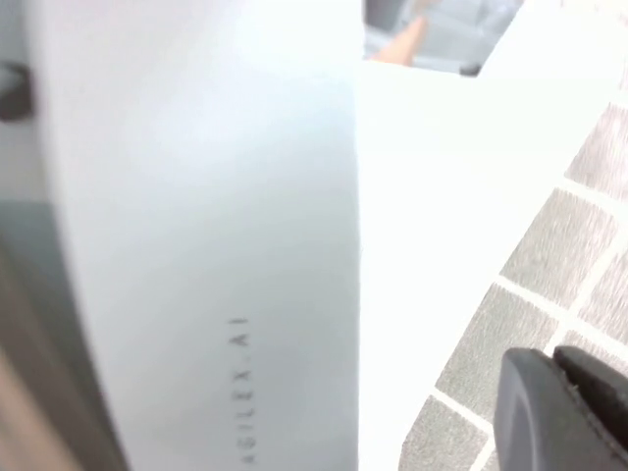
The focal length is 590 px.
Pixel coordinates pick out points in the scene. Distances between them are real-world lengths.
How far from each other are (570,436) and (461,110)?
0.214 meters

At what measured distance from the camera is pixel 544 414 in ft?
0.279

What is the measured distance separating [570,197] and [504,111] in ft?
0.163

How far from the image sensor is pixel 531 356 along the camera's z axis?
105mm

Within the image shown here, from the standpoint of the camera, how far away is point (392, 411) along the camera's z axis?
21.6 cm

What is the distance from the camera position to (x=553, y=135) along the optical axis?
26.4 centimetres

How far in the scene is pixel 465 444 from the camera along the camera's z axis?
0.716ft

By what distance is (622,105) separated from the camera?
0.896 ft

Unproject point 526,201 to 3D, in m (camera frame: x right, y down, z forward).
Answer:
(0.090, -0.017, 0.249)

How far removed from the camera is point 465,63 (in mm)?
285

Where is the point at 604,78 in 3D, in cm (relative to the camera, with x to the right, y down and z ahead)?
(13.7, -7.7, 27.9)

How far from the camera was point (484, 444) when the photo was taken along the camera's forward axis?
0.713ft

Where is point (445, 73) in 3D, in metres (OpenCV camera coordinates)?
(0.064, -0.081, 0.283)

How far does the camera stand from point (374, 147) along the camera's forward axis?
0.262m

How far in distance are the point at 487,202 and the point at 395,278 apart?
0.175 ft

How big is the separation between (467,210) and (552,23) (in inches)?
4.87

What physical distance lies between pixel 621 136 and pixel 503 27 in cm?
8.0

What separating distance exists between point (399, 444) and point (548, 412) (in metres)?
0.142
